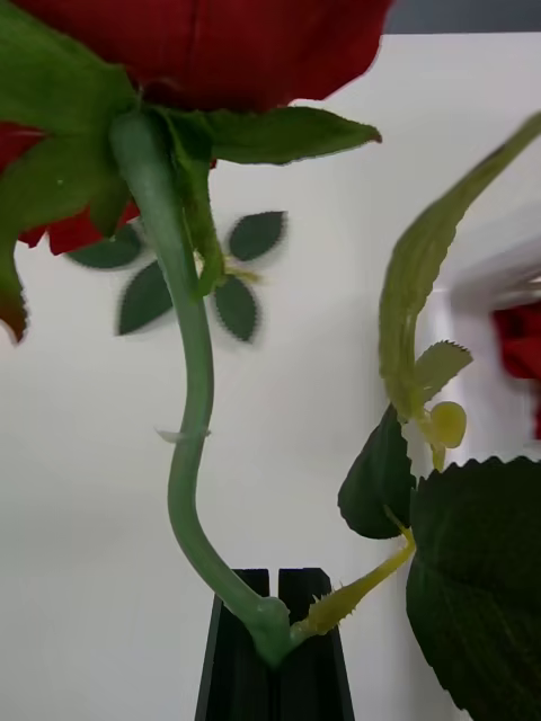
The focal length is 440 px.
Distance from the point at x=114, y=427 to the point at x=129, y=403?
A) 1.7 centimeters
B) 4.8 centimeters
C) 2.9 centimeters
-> A) 1.7 centimeters
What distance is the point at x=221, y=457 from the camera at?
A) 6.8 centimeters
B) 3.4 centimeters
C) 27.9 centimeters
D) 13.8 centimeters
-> C) 27.9 centimeters
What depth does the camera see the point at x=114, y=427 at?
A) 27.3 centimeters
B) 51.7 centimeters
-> A) 27.3 centimeters
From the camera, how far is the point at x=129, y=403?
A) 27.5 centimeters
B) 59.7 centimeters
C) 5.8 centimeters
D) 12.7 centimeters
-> A) 27.5 centimeters
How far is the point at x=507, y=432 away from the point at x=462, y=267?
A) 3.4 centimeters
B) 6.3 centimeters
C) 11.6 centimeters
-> C) 11.6 centimeters
